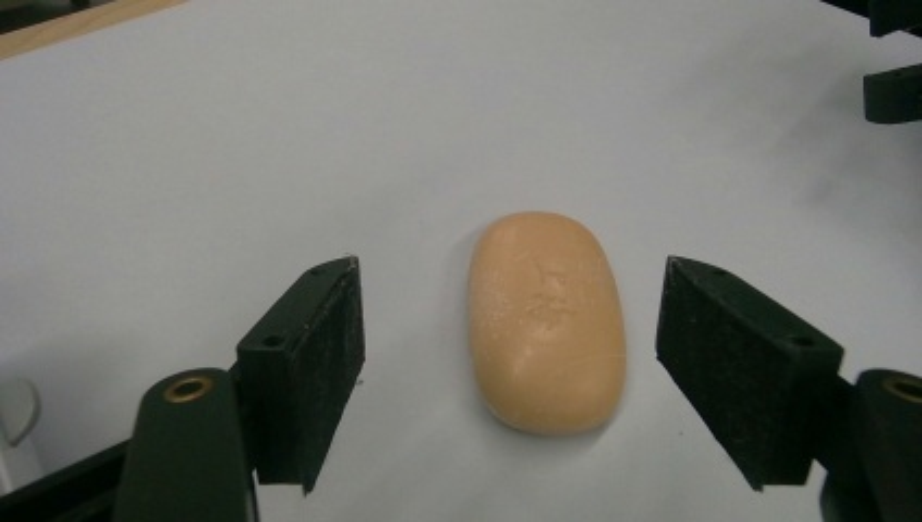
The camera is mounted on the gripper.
Query: What's the actual width across the oval peach-coloured soap bar in meters? Just the number.
Result: 0.055
Query: Estimate how far from the lens the oval peach-coloured soap bar is. I need it in meters. Just the number.
Result: 0.165
